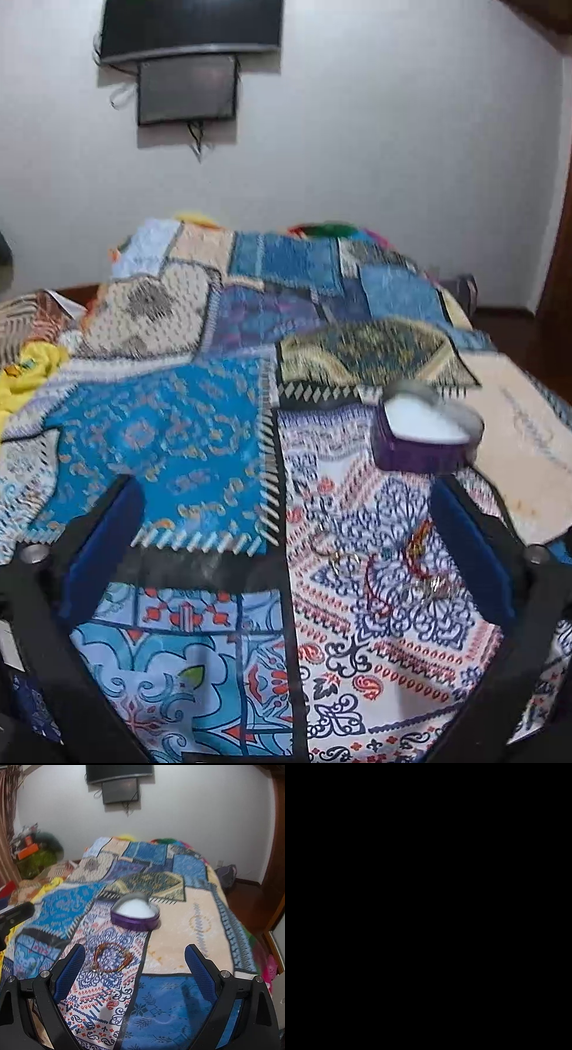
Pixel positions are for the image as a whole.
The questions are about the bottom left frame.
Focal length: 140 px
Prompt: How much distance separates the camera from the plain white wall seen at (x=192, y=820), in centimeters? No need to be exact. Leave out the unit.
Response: 123

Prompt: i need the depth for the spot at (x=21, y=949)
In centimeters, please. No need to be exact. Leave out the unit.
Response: 22

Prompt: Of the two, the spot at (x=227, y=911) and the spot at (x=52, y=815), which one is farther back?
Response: spot at (x=52, y=815)

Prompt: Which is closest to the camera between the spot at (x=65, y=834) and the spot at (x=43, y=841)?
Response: spot at (x=43, y=841)

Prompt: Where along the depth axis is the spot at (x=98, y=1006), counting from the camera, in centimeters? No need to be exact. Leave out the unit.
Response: 14

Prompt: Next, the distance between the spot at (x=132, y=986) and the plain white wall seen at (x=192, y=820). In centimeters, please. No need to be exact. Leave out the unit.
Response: 165

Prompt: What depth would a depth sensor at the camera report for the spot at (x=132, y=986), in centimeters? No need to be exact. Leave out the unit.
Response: 17

